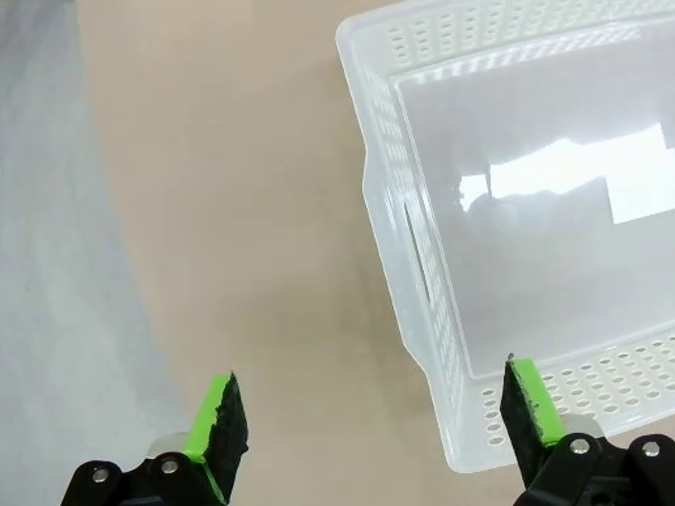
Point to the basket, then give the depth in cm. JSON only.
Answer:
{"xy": [553, 195], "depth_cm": 24.3}

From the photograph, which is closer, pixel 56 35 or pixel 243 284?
pixel 243 284

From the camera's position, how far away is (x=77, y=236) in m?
1.33

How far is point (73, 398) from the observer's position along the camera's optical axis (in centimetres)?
144.8

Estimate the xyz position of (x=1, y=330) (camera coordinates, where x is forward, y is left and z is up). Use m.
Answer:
(1.495, 1.295, -0.308)

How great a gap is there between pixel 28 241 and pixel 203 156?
1.47 m

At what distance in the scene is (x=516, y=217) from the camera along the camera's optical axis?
24.9cm

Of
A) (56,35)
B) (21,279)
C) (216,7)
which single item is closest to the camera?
(216,7)

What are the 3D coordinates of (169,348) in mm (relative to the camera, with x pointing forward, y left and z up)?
(311, 116, -66)

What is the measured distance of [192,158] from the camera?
0.28 meters

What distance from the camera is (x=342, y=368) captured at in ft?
0.94

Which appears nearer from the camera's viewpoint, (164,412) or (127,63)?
(127,63)

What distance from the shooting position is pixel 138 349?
4.400 ft

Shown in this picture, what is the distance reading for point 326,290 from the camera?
0.915 ft

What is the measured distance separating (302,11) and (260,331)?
19.7 cm

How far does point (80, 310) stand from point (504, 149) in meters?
1.48

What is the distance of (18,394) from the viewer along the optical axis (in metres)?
1.53

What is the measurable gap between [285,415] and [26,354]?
5.412 ft
